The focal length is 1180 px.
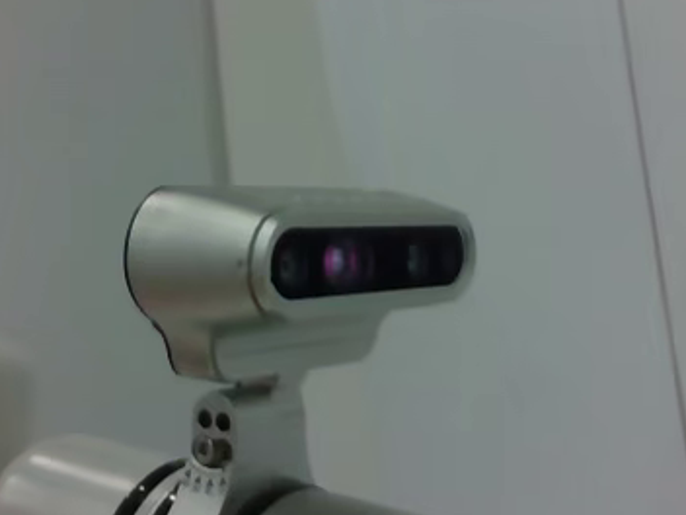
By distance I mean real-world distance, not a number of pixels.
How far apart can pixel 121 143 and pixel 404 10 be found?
21.23 inches

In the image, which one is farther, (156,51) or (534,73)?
(156,51)

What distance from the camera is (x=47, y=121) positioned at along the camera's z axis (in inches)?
49.89

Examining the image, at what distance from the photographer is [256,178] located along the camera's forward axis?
3.849 feet

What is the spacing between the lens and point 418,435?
86.9cm

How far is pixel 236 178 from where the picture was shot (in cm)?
124.6

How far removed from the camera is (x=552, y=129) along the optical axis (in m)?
0.67

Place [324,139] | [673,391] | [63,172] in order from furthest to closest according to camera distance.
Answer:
[63,172], [324,139], [673,391]

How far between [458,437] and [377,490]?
0.540 feet

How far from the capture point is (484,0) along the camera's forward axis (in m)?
0.72

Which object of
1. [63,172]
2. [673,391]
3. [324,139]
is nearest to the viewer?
[673,391]

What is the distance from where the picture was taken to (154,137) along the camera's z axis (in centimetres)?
129.2

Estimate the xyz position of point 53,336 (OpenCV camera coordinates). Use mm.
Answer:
(-306, 84, 1240)

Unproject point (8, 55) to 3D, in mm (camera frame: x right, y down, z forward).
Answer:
(-358, -216, 1266)

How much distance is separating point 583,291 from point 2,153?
78.6 centimetres

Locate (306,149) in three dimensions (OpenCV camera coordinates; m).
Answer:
(-0.031, -0.094, 1.029)

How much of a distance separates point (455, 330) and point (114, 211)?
0.58 metres

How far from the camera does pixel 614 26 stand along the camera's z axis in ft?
1.99

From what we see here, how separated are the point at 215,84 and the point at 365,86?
429mm

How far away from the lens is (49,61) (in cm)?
127.6

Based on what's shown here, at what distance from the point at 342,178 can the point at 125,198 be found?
1.288ft

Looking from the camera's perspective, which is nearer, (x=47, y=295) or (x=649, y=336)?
(x=649, y=336)

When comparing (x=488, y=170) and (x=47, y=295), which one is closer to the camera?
(x=488, y=170)
